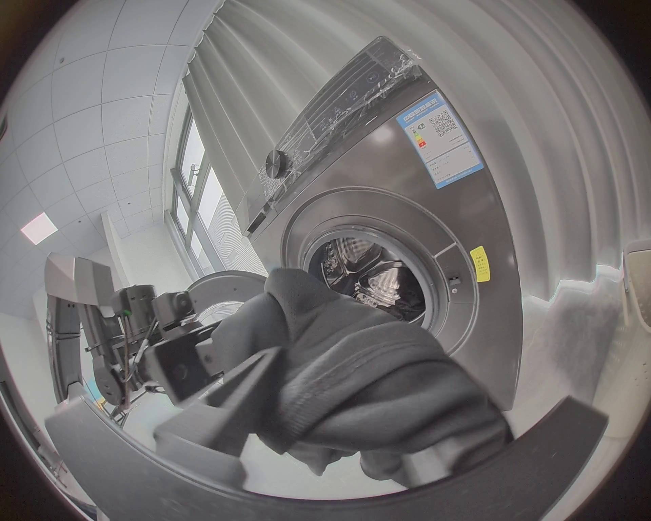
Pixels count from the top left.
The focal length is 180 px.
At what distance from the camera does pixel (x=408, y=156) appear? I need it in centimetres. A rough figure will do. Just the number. 20
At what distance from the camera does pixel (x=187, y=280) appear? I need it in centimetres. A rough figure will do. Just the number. 309
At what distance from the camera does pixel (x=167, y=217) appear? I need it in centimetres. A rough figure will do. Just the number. 288
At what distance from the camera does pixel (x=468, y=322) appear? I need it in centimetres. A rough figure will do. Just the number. 24
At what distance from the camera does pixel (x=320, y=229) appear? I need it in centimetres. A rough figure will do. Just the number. 35
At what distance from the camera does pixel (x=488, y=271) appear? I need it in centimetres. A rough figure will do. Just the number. 19
